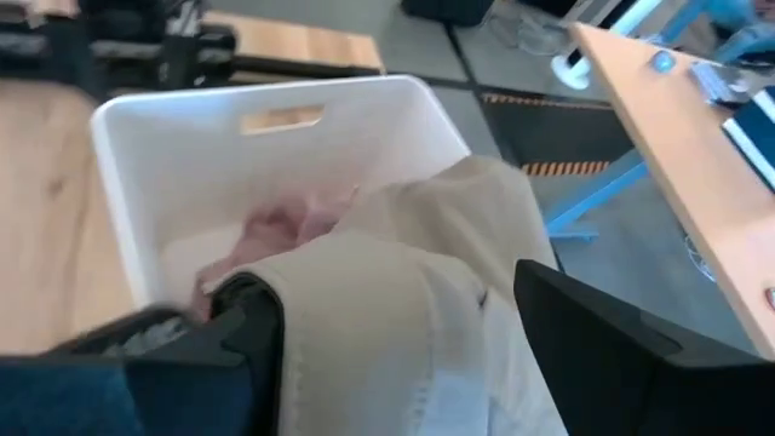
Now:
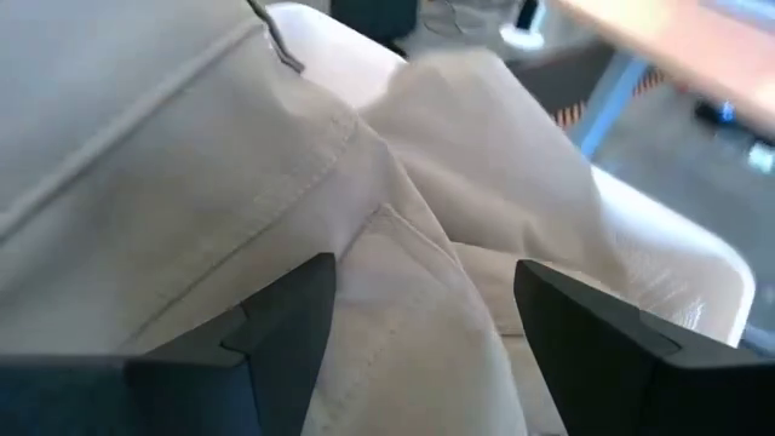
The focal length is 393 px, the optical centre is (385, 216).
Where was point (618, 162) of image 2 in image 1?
[597, 231]
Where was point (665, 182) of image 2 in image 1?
[628, 260]
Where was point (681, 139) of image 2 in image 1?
[658, 229]
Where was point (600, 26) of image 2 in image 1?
[634, 127]
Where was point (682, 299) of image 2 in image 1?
hidden
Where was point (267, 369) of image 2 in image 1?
on the gripper
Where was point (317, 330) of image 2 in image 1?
on the gripper
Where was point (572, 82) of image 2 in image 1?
[593, 137]
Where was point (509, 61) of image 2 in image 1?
[548, 92]
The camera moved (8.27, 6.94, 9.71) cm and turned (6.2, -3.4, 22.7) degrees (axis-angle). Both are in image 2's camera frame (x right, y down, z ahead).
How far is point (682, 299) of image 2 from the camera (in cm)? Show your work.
In image 1: hidden, so can't triangulate
Depth ≈ 19.3 cm
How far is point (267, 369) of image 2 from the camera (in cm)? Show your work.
In image 1: it moves with the camera, so can't triangulate
Depth ≈ 6.5 cm
